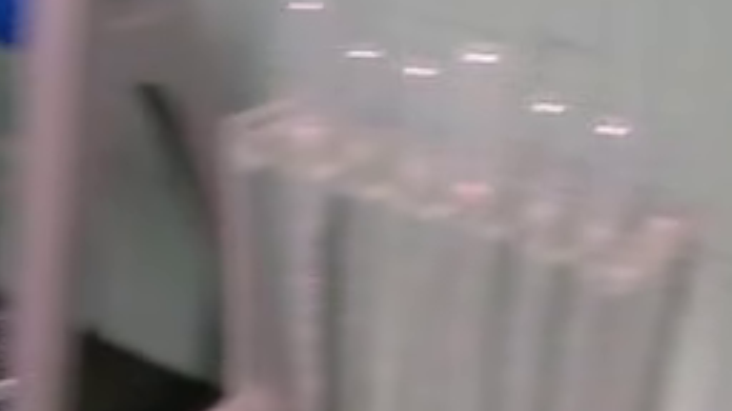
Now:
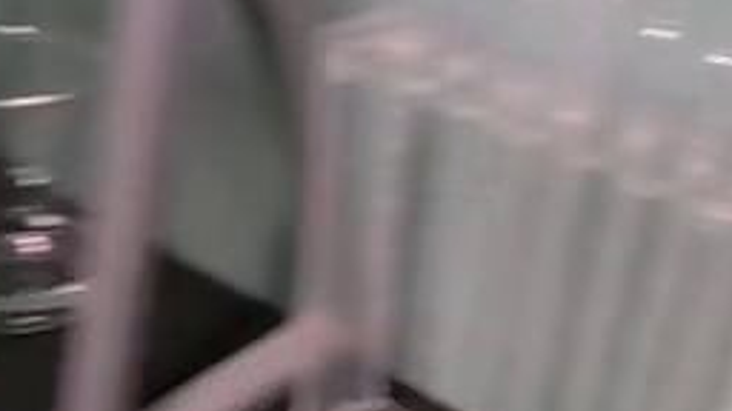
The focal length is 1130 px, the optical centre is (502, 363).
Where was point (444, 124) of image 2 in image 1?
[353, 204]
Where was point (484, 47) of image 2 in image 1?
[385, 128]
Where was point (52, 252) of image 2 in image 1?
out of view
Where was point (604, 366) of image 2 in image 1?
out of view
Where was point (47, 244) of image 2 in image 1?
out of view
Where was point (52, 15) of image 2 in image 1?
out of view
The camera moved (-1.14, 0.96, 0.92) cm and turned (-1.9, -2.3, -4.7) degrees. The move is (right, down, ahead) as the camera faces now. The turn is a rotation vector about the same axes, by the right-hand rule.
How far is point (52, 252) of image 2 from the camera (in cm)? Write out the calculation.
Same point in image 1: out of view, so can't triangulate
Estimated depth ~ 50.9 cm
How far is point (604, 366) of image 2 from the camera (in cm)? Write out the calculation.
Same point in image 1: out of view, so can't triangulate
Estimated depth ~ 45.9 cm
